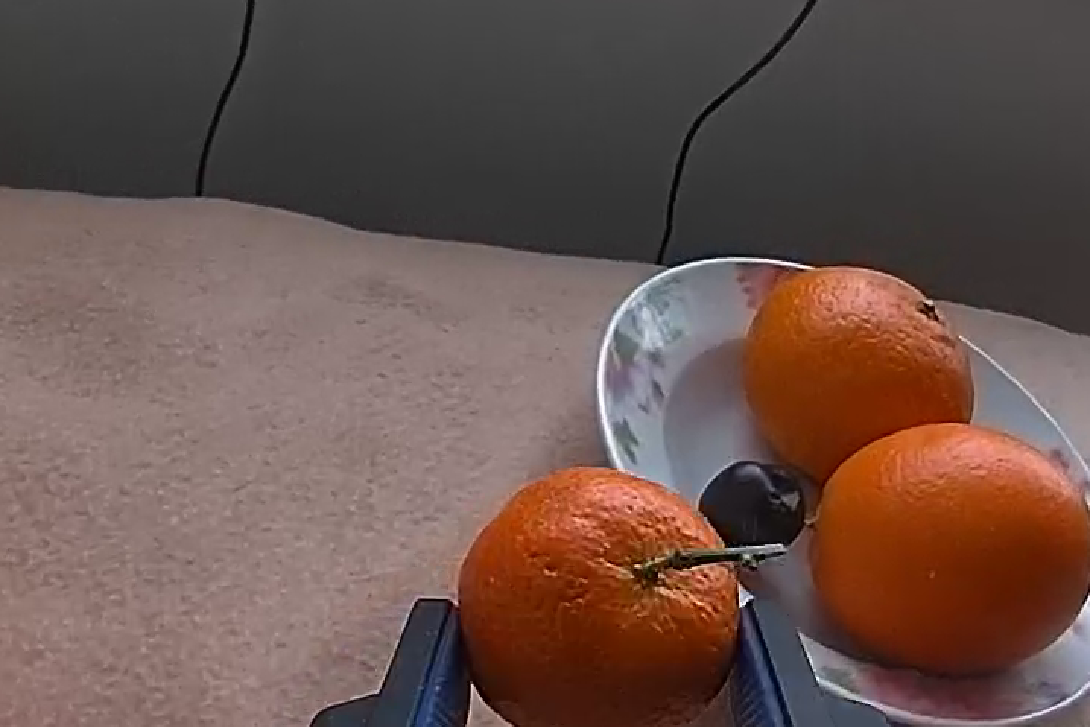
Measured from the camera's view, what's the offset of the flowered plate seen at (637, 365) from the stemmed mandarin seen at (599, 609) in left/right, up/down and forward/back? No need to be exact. 1 centimeter right, 3 centimeters up, 16 centimeters forward
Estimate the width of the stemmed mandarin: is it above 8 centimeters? nope
